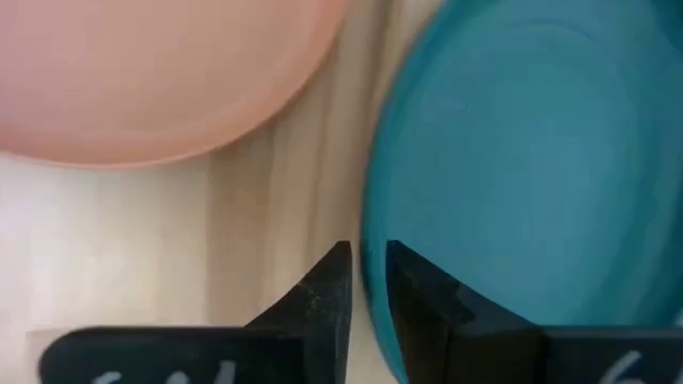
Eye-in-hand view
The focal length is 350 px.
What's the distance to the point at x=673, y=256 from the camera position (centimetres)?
18.6

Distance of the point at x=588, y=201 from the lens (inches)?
7.1

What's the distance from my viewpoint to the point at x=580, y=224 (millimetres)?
179

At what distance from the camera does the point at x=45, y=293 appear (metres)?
0.138

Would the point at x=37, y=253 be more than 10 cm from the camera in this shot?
yep

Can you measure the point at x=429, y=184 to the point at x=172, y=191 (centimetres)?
11.2

